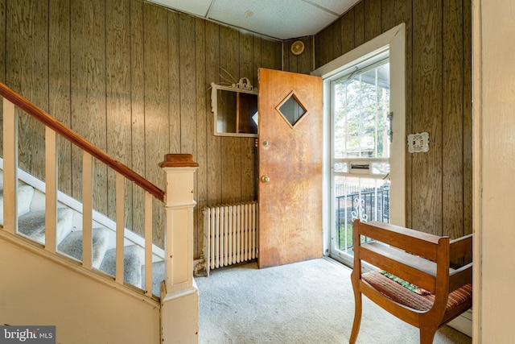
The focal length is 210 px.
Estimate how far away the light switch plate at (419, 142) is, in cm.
159.4
